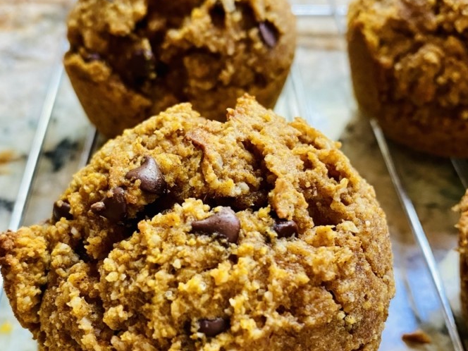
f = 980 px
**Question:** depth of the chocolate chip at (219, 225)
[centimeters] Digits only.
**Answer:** 18.5

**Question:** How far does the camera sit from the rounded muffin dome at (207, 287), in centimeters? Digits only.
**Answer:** 18.1

